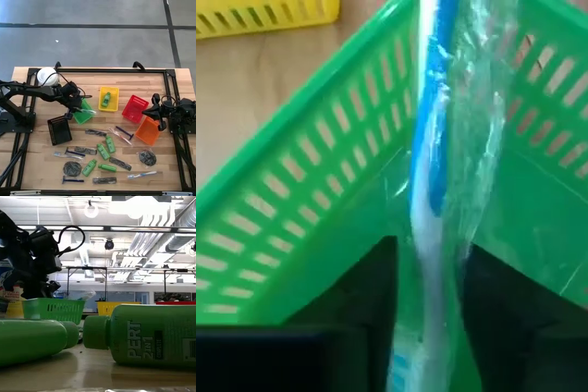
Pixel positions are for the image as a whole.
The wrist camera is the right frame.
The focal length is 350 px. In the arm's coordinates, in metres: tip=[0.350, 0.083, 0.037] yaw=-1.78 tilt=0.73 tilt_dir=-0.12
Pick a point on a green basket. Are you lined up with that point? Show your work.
Green basket: at (286, 218)
Spot straight below the gripper: (429, 260)
Offset right in the image ≈ -0.047 m
Offset up in the image ≈ 0.015 m
Image right, in the arm's axes = (cos(yaw), sin(yaw)) = (cos(-1.78), sin(-1.78)) = (-0.208, -0.978)
Image up, in the arm's axes = (-sin(yaw), cos(yaw)) = (0.978, -0.208)
Move = offset right × image right + offset up × image up = -0.047 × (-0.208, -0.978) + 0.015 × (0.978, -0.208) = (0.024, 0.043) m
Goal = tip + move = (0.350, 0.083) + (0.024, 0.043) = (0.374, 0.126) m
Length of the move = √(0.024² + 0.043²) = 0.049 m
Lined up (within 0.02 m)? 0.049 ≥ 0.02, so no
